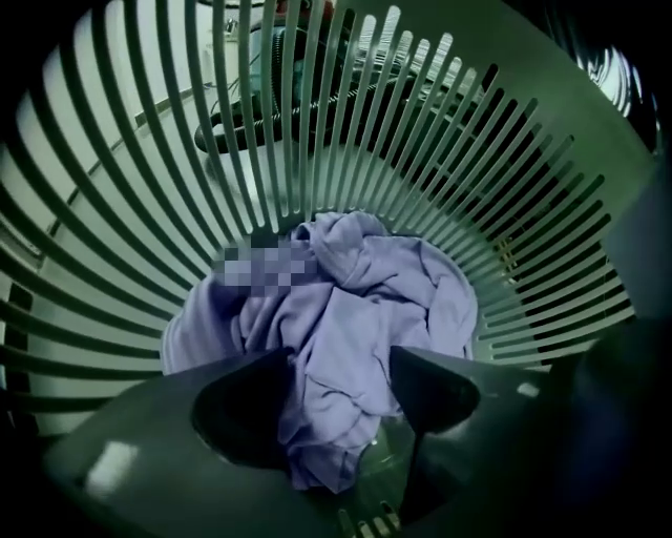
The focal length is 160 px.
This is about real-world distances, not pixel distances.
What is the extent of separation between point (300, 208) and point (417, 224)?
4.96 inches

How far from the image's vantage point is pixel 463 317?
138 mm

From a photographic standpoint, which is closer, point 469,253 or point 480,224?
point 480,224

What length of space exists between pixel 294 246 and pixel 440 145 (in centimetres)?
14.7

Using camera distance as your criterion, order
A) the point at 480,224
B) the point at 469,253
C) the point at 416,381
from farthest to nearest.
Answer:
the point at 469,253, the point at 480,224, the point at 416,381

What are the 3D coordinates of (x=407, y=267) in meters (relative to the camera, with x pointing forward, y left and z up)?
(0.164, -0.075, 0.004)

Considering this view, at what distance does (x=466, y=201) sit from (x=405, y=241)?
0.252ft

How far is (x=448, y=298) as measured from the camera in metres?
0.15

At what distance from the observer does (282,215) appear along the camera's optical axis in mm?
136

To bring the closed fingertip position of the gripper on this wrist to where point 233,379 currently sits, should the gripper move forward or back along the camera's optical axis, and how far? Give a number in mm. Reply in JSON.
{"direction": "back", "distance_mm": 66}

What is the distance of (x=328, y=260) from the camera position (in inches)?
5.03

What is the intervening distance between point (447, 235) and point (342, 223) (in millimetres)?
117

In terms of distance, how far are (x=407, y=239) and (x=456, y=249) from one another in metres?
0.06

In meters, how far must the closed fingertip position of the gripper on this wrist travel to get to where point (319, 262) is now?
0.07

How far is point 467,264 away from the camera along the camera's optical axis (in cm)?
15.2

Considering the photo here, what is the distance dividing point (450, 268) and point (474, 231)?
4.7 cm

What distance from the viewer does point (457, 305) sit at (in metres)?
0.14

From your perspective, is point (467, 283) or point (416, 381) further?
point (467, 283)

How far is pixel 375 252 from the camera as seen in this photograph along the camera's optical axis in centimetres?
16.0

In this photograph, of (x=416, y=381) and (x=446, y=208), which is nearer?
(x=416, y=381)

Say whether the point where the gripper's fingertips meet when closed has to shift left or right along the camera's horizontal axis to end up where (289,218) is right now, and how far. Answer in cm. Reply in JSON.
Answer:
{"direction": "left", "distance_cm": 5.4}

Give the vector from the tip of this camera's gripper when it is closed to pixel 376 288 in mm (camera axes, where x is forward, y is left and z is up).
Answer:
(37, -28, 37)

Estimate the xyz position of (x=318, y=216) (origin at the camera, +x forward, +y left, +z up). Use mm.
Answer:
(136, 18, 48)

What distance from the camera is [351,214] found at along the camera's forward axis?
14.3 cm

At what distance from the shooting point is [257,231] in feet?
0.42

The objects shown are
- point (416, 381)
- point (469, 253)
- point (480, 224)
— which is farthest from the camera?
point (469, 253)

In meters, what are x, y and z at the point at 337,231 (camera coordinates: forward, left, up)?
(0.130, 0.001, 0.033)
